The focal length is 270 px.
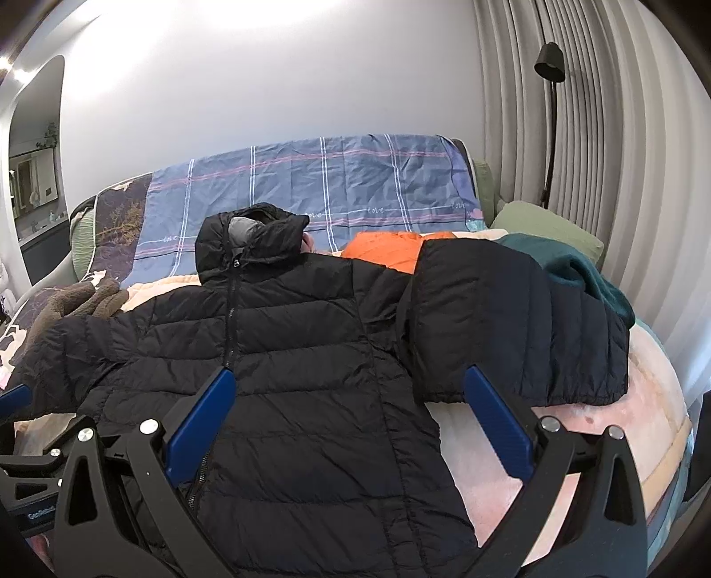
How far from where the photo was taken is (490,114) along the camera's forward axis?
1.242 meters

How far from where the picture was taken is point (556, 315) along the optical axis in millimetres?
249

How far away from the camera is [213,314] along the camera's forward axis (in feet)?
1.272

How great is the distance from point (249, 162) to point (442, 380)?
3.881 ft

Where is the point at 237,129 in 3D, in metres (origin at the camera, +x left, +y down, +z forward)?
(0.566, -0.781, 1.078)

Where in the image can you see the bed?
[622,423]

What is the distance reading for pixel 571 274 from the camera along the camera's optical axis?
281mm

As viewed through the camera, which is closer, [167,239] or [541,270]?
[541,270]

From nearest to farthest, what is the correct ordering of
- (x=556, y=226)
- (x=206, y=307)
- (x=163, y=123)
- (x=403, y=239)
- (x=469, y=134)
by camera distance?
(x=206, y=307)
(x=403, y=239)
(x=556, y=226)
(x=163, y=123)
(x=469, y=134)

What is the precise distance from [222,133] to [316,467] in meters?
1.403

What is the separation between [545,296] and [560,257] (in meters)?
0.097

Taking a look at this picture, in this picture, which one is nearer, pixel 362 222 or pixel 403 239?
pixel 403 239

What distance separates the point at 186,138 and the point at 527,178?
1756mm

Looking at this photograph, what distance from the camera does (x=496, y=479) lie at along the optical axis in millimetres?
185

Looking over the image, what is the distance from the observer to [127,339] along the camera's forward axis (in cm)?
34.4

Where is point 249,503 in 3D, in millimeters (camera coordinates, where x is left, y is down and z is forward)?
(89, 183, 169)

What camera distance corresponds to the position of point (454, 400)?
21.0 centimetres

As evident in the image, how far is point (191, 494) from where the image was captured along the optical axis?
16.2cm
